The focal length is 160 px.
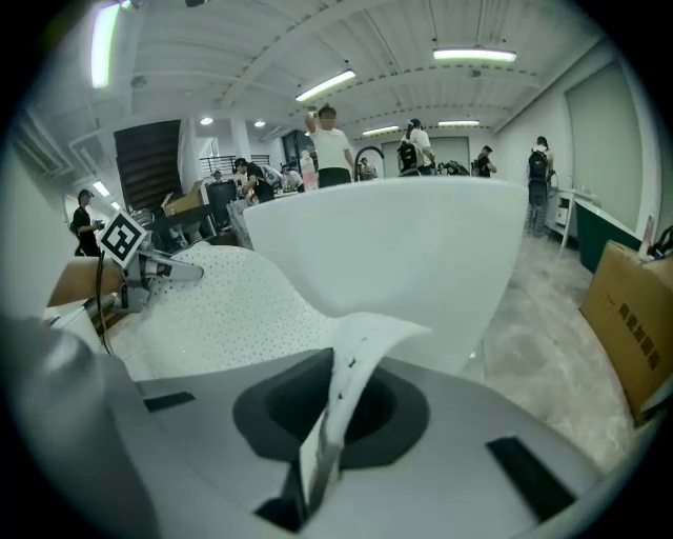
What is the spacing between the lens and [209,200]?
2.307 meters

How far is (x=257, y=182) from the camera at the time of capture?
6.218 feet

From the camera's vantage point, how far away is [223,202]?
249.1cm

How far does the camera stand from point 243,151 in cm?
245.3

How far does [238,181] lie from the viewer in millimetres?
2872

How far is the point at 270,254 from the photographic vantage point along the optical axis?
50.2 cm

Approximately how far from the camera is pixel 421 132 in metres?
1.526

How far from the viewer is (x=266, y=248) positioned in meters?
0.501

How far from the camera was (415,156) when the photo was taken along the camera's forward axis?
1669mm
